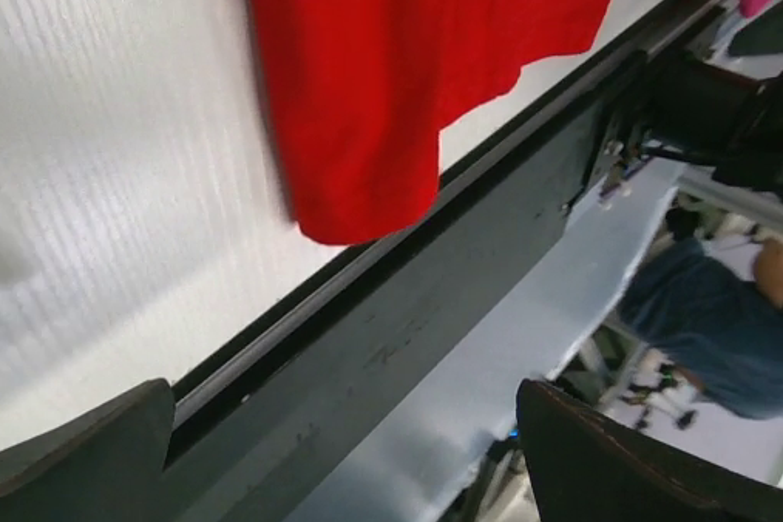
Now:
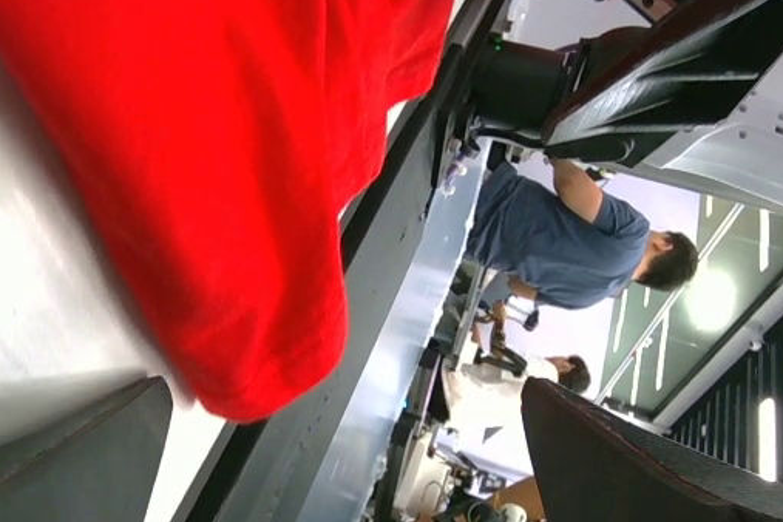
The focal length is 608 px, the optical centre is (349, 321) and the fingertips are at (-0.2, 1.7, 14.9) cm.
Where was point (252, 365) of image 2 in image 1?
[345, 183]
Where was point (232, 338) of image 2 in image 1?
[331, 145]
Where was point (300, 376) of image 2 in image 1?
[384, 214]
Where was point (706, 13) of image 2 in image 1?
out of view
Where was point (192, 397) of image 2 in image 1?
[292, 216]
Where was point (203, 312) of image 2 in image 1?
[313, 106]
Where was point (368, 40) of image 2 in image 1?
out of view
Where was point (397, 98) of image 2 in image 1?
[547, 50]
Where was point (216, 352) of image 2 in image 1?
[315, 153]
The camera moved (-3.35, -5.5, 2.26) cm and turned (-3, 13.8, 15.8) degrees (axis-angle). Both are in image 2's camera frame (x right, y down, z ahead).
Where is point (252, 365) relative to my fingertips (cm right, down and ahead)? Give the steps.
Same point in image 1: (345, 183)
Lens distortion: small
Corrected for the turn = (345, 183) rotated by (3, -13.8, -15.8) degrees = (151, 171)
Disparity in y = 171 − 365 = -194 px
Pixels from centre = 171 − 321 = -150 px
Depth = (focal length × move down − pixels from centre × move ahead) / disparity = (608 × (-5.5) − (-150) × 2.26) / (-194) = (-3344 − (-339)) / (-194) = -3005 / (-194) = 15.5 cm
Right of the camera = (x − centre x) × depth / focal length = (252 − 349) × 15.5 / 608 = -2.5 cm
Down from the camera = (y − centre y) × depth / focal length = (365 − 321) × 15.5 / 608 = 1.1 cm
Offset = (right, down, depth) − fingertips = (-2.5, 1.1, 15.5) − (-0.2, 1.7, 14.9) = (-2.3, -0.6, 0.6) cm
Is that point where the fingertips would close? maybe
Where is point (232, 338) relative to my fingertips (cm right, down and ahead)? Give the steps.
Same point in image 1: (331, 145)
Lens distortion: small
Corrected for the turn = (331, 145) rotated by (3, -13.8, -15.8) degrees = (125, 134)
Disparity in y = 134 − 338 = -204 px
Pixels from centre = 134 − 321 = -187 px
Depth = (focal length × move down − pixels from centre × move ahead) / disparity = (608 × (-5.5) − (-187) × 2.26) / (-204) = (-3344 − (-422.62)) / (-204) = -2921.38 / (-204) = 14.3 cm
Right of the camera = (x − centre x) × depth / focal length = (232 − 349) × 14.3 / 608 = -2.8 cm
Down from the camera = (y − centre y) × depth / focal length = (338 − 321) × 14.3 / 608 = 0.4 cm
Offset = (right, down, depth) − fingertips = (-2.8, 0.4, 14.3) − (-0.2, 1.7, 14.9) = (-2.6, -1.3, -0.6) cm
Is that point where the fingertips would close? maybe
